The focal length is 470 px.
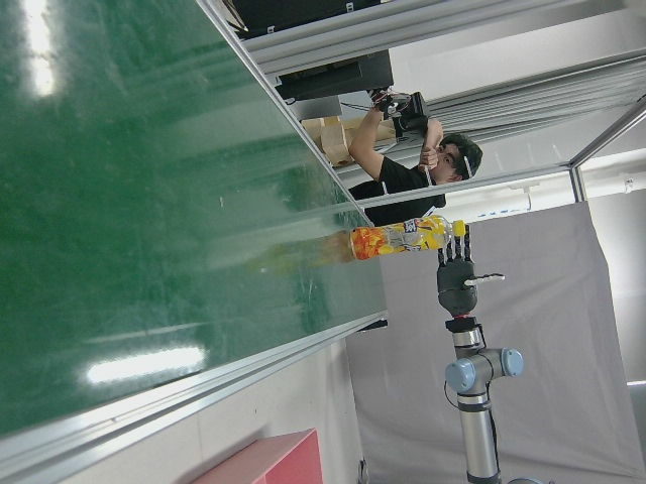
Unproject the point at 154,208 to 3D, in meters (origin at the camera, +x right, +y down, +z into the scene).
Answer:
(-0.080, -0.016, 0.221)

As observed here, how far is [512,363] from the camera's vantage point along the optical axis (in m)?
1.21

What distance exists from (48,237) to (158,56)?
0.458 feet

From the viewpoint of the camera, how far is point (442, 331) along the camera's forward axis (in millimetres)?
1659

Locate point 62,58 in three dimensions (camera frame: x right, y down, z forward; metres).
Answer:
(-0.099, -0.069, 0.175)

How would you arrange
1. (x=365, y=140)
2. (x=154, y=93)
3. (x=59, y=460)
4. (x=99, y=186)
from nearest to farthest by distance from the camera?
(x=59, y=460) → (x=99, y=186) → (x=154, y=93) → (x=365, y=140)

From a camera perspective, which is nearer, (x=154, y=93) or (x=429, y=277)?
(x=154, y=93)

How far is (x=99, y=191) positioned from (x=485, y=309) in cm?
161.2

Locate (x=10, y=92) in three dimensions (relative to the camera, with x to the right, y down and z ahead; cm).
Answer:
(-10.1, -4.8, 14.9)

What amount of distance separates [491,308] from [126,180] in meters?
1.60

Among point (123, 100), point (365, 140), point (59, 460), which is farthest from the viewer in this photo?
point (365, 140)

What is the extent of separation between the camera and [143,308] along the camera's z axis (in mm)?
200

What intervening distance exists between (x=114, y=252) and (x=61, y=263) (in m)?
0.03

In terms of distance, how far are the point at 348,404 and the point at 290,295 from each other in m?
1.28

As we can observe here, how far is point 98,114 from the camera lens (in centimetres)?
19.0

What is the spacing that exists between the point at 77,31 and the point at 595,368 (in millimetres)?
1748

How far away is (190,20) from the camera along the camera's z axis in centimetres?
30.6

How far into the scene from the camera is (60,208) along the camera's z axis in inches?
6.32

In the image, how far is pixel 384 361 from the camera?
1695mm

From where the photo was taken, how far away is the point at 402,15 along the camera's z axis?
0.60 m

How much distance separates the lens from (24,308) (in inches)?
5.57

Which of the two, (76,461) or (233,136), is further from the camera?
(233,136)

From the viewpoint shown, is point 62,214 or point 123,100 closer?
point 62,214
